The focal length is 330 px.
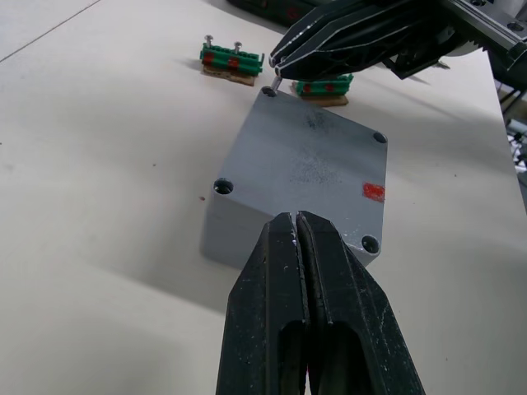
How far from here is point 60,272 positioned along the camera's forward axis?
14.3 cm

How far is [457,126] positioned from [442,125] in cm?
1.9

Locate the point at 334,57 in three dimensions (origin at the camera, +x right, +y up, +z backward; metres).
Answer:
(0.033, 0.064, -0.150)

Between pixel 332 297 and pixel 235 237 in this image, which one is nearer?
pixel 332 297

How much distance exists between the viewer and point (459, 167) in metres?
0.257

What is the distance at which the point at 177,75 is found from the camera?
243 mm

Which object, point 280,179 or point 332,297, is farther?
point 280,179

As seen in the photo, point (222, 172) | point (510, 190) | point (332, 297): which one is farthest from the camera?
point (510, 190)

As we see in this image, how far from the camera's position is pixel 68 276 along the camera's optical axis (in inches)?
5.61

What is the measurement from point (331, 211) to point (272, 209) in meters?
0.025

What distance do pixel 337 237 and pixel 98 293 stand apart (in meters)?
0.117

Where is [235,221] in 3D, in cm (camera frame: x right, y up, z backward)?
(-1.1, -1.0, -13.2)

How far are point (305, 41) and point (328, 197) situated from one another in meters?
0.073

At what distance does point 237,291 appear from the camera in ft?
0.214

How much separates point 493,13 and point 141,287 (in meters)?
0.197

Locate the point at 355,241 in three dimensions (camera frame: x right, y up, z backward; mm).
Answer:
(35, -17, -123)

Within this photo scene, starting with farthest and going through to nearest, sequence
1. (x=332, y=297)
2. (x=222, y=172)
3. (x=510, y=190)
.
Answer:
(x=510, y=190) > (x=222, y=172) > (x=332, y=297)

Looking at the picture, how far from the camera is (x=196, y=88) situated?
238 millimetres

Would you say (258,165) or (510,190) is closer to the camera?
(258,165)

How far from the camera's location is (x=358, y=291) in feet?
0.204

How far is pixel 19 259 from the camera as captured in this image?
0.142 m

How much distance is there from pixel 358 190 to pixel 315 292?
0.088 meters

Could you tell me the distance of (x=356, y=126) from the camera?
0.162m
